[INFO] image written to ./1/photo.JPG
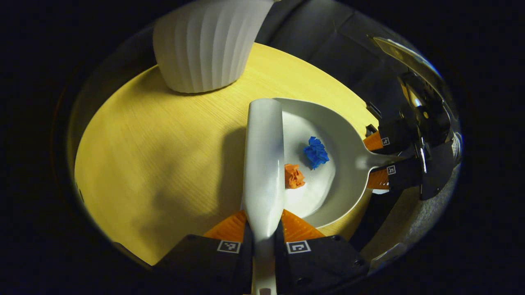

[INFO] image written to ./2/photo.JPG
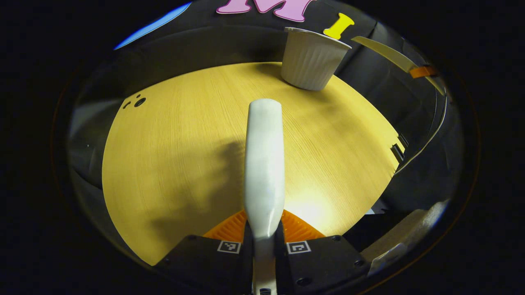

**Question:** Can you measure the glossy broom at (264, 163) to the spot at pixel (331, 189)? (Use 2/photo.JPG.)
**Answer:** About 184 mm, straight-line.

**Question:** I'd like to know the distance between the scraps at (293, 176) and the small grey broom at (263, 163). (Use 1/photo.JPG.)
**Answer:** Close to 72 mm.

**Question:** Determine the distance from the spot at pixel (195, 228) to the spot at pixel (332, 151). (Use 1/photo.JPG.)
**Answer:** Around 242 mm.

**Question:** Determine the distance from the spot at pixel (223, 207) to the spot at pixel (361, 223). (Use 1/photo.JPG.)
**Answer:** 273 mm

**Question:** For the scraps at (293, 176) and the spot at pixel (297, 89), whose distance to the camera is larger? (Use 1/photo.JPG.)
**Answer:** The spot at pixel (297, 89), I'd say.

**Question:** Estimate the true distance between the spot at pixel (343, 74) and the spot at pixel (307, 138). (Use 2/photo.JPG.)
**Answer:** Straight line: 778 mm.

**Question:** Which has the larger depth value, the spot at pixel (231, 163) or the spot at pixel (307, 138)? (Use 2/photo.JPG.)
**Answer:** It's the spot at pixel (307, 138).

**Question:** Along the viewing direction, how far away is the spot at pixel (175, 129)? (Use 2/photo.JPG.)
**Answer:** It's about 239 mm away.

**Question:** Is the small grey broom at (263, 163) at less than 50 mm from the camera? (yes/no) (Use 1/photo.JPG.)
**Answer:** no

